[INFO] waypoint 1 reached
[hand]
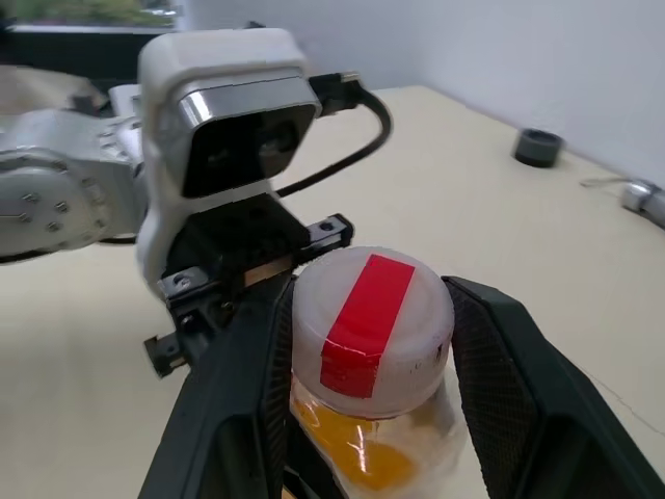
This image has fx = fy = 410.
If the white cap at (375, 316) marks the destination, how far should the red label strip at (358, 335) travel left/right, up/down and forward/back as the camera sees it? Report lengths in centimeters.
0.4 cm right, 0.3 cm up, 0.4 cm forward
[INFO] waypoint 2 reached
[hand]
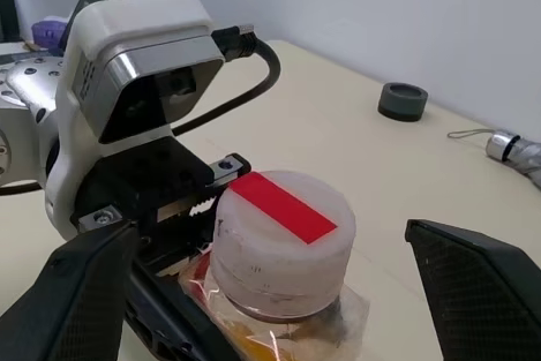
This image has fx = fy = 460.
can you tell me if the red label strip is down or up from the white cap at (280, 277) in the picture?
up
